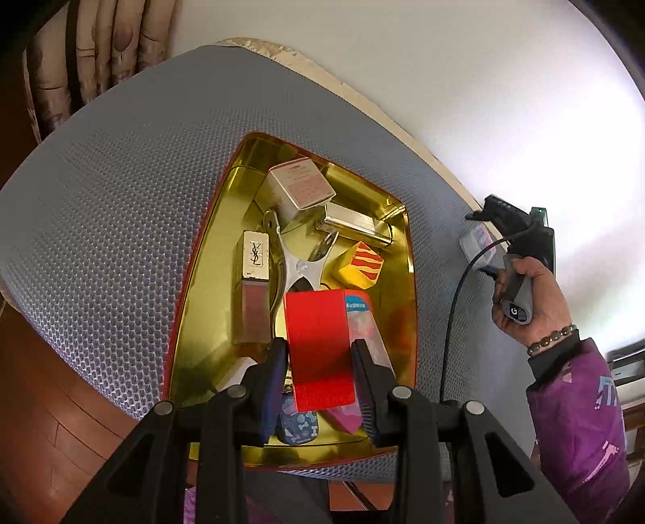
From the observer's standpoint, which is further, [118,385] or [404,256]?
[404,256]

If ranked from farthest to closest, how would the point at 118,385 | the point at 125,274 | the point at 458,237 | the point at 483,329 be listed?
the point at 458,237, the point at 483,329, the point at 125,274, the point at 118,385

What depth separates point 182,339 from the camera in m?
0.151

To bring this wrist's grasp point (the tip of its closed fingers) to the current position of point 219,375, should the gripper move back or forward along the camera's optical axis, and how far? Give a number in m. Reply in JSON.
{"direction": "forward", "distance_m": 0.027}

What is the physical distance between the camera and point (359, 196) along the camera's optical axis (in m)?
0.239

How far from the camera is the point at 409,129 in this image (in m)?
0.440

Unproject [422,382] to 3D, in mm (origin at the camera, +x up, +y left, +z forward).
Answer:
(-117, -116, 241)

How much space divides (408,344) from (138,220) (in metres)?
0.248

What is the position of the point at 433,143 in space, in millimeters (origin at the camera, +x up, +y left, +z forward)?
(292, -252, 443)

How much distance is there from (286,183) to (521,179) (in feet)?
1.846

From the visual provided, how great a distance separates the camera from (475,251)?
35.1cm

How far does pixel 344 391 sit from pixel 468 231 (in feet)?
1.406

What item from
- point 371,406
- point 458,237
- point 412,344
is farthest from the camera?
point 458,237

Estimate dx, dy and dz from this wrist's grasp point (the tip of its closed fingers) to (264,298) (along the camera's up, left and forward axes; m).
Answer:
(0.020, 0.037, 0.038)

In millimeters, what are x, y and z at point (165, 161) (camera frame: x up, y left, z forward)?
(110, 145, 184)

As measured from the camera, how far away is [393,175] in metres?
0.340

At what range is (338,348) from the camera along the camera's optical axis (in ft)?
0.352

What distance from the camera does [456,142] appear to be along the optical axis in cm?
41.6

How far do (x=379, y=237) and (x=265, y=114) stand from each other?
0.214m

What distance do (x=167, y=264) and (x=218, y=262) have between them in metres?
0.041

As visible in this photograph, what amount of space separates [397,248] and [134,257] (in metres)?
0.236

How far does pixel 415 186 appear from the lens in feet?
1.186

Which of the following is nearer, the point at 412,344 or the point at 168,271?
the point at 168,271

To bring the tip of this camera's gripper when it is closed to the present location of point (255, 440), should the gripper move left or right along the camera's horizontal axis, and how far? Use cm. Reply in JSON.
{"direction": "left", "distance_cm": 1.8}

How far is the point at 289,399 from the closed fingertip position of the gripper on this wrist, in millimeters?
55

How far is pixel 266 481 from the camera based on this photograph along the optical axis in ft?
0.610

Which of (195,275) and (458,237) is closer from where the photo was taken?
(195,275)
